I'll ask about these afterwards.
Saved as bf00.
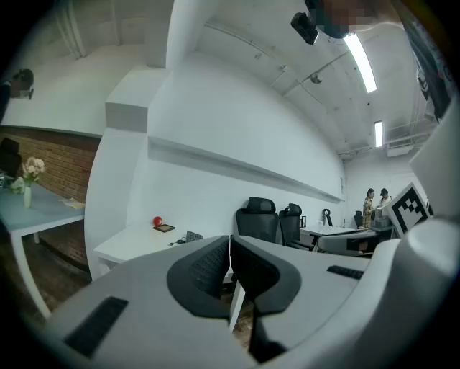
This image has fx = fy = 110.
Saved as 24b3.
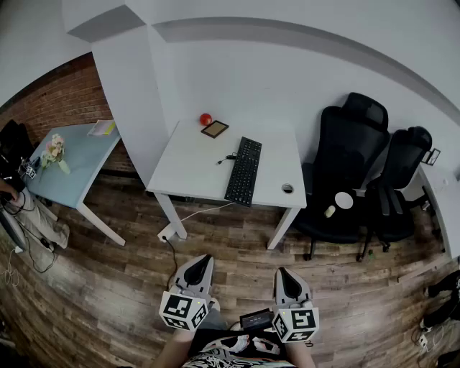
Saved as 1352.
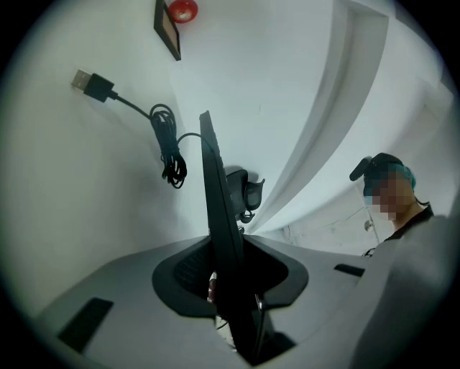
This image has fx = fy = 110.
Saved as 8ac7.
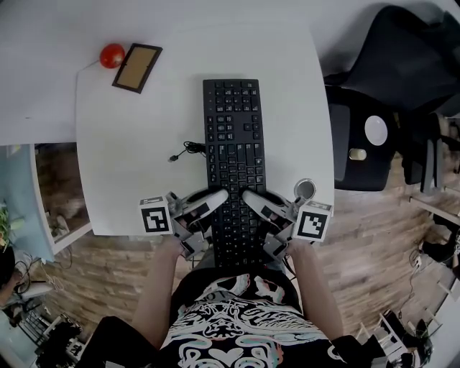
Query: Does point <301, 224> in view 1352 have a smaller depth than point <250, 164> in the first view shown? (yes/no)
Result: no
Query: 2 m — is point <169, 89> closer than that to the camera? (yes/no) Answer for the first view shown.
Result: yes
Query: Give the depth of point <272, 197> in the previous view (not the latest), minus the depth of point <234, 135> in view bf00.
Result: 0.24 m
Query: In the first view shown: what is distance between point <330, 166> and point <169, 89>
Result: 3.63 m
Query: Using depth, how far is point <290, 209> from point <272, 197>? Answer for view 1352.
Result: 0.36 m
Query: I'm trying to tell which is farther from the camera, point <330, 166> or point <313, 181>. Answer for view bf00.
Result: point <330, 166>
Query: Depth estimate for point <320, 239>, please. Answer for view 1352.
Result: 2.01 m
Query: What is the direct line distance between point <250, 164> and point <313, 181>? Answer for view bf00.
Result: 1.43 m
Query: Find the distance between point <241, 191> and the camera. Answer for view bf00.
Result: 1.27 m
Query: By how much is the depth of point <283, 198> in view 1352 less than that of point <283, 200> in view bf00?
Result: 0.33 m
